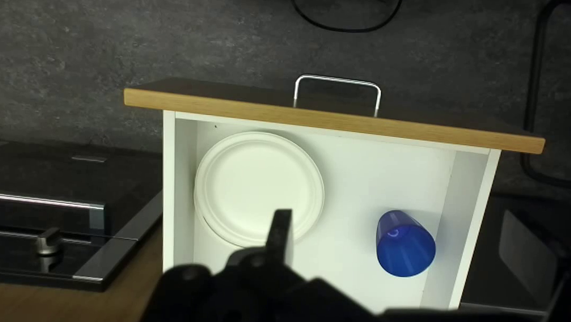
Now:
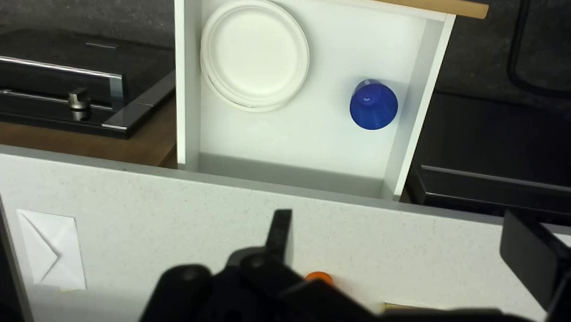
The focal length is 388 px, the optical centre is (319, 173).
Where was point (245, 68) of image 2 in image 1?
[248, 205]
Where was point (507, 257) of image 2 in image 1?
on the gripper
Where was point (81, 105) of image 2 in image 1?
[50, 249]
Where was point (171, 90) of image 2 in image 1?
[159, 218]
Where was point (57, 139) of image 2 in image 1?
[14, 301]
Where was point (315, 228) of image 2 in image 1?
out of view
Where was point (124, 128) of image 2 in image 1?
[100, 279]
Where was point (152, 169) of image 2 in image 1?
out of view
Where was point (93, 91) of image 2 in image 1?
[68, 228]
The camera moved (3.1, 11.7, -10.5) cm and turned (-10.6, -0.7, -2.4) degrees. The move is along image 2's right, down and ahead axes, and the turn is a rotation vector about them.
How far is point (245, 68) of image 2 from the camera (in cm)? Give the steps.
In image 1: (248, 205)
Lens distortion: small
Corrected for the turn = (248, 205) rotated by (10.6, 0.7, 2.4) degrees = (253, 130)
Disparity in y = 130 − 68 = 62 px
Pixels from centre = 130 − 173 = -43 px
Depth = (focal length × move down − pixels from centre × move ahead) ÷ disparity = (388 × 11.7 − (-43) × (-10.5)) ÷ 62 = (4539.6 − 451.5) ÷ 62 = 4088.1 ÷ 62 = 65.9 cm
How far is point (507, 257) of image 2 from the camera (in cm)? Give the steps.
In image 1: it moves with the camera, so can't triangulate
Depth by eye ≈ 15.3 cm
